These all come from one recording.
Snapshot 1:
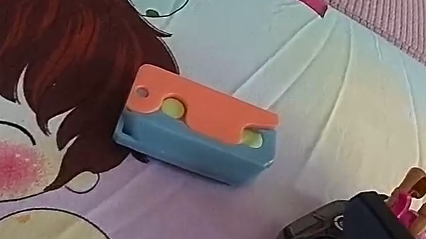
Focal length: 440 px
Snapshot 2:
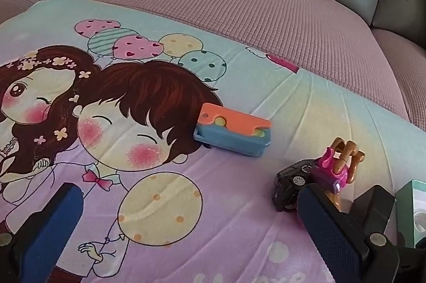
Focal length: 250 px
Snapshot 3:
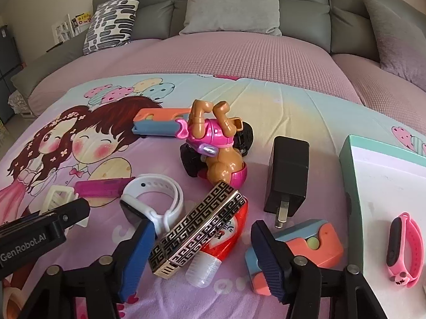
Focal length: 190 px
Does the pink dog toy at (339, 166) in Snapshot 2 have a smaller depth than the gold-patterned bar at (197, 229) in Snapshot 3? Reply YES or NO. NO
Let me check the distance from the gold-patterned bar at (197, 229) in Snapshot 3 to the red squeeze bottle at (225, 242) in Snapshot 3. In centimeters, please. 2.4
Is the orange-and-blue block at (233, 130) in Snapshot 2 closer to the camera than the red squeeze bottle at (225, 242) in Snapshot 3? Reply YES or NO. NO
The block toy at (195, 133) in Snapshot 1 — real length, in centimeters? 6.8
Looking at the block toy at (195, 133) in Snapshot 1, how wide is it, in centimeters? 3.8
